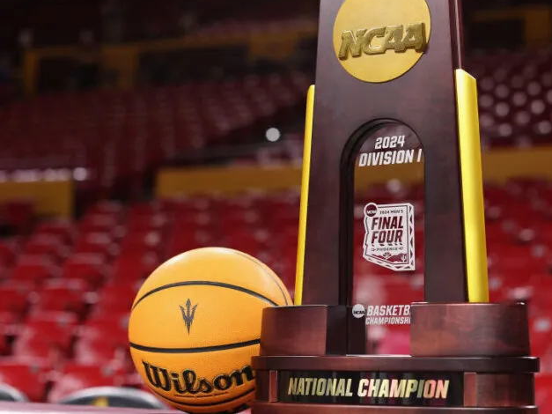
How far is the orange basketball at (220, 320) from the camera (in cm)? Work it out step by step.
Edge pixels: (210, 247), (210, 413)
Actual size ≈ 26.4 cm
Size in the image = 413 - 247 = 166 px
Focal length ≈ 920 px
Depth = focal length · actual size / size in the image = 920 · 26.4 / 166 = 146.3 cm
